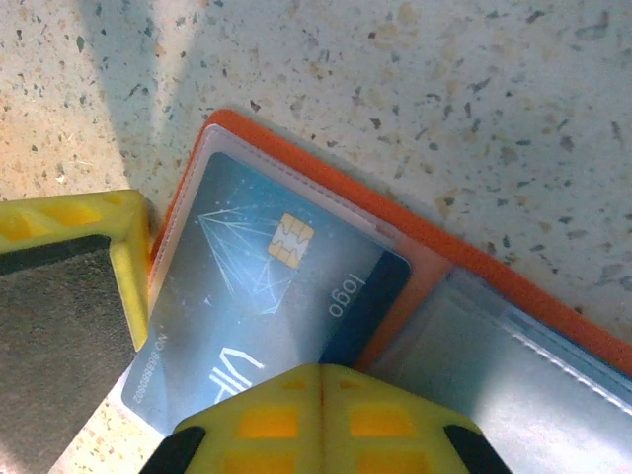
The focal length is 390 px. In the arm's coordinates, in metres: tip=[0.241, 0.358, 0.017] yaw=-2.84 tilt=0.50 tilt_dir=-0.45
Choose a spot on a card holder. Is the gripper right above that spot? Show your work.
Card holder: at (513, 286)
Where the gripper would land: (326, 380)
Error right in the picture ≈ 0.040 m
Error up in the picture ≈ 0.027 m
Picture right, in the arm's axes = (cos(yaw), sin(yaw)) = (cos(-2.84), sin(-2.84)) = (-0.955, -0.297)
Picture up, in the arm's axes = (-sin(yaw), cos(yaw)) = (0.297, -0.955)
Move = error right × picture right + error up × picture up = 0.040 × (-0.955, -0.297) + 0.027 × (0.297, -0.955) = (-0.030, -0.038) m
New position = tip + move = (0.241, 0.358) + (-0.030, -0.038) = (0.211, 0.320) m
Distance to move = √((-0.030)² + (-0.038)²) = 0.048 m
Lined up (within 0.02 m)? 0.048 ≥ 0.02, so no
